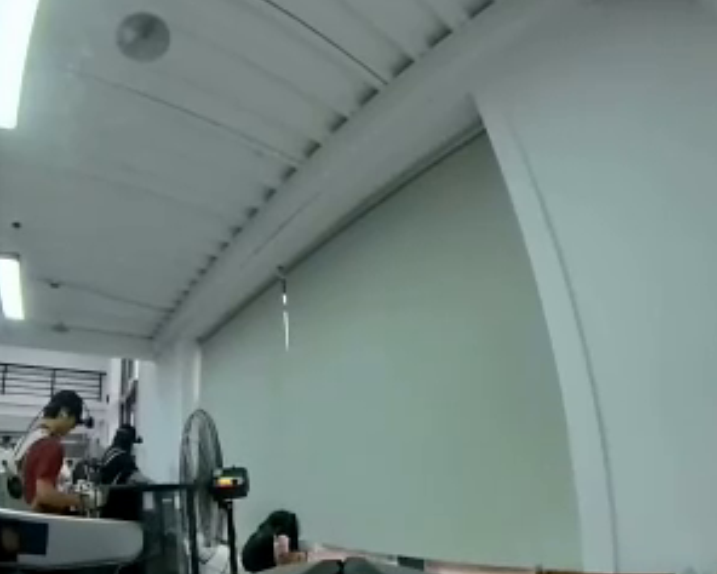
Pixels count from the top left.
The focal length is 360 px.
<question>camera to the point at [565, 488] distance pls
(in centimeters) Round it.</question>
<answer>I'd estimate 102 centimeters.</answer>
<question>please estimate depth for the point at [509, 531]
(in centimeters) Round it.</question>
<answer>109 centimeters, roughly.</answer>
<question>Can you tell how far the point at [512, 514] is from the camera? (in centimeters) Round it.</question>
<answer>I'd estimate 111 centimeters.</answer>
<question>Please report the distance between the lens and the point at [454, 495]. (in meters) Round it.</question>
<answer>I'd estimate 1.29 meters.</answer>
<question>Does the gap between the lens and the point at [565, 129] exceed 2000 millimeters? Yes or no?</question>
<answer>no</answer>
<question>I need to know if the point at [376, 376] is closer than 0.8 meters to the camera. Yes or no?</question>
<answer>no</answer>
